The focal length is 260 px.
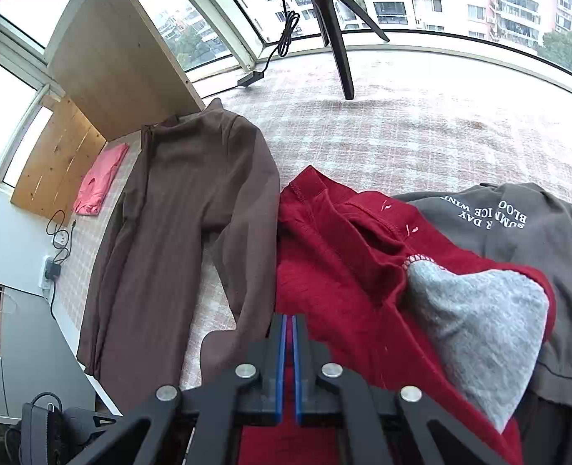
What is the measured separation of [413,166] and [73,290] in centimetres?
82.7

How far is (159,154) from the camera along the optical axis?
0.475m

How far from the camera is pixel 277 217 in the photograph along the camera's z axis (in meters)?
0.249

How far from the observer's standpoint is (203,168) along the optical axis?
15.55 inches

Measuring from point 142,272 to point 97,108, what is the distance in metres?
0.626

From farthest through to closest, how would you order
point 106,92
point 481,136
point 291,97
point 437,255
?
1. point 106,92
2. point 291,97
3. point 481,136
4. point 437,255

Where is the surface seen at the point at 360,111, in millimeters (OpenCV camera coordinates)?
(102, -171, 319)

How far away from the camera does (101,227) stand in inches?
21.01

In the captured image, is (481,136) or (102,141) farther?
(102,141)

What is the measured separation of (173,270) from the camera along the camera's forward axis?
13.56 inches

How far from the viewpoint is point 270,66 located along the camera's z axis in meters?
0.460

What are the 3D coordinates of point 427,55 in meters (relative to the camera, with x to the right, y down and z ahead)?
(0.231, -0.302, 0.303)

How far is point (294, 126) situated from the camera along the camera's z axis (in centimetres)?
36.0

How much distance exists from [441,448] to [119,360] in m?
0.490

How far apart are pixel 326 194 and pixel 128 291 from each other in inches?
14.76

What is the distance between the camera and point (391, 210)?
7.63 inches

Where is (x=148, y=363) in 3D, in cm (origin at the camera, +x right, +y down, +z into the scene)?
(-21.2, 19.5, 31.3)

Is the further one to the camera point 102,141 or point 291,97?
point 102,141

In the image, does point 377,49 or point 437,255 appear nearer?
point 437,255

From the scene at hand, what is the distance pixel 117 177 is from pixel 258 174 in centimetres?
52.3

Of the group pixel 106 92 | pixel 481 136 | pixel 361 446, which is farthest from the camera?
pixel 106 92

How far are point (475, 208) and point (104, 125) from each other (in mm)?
991

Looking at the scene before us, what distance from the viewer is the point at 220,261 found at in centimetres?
30.0
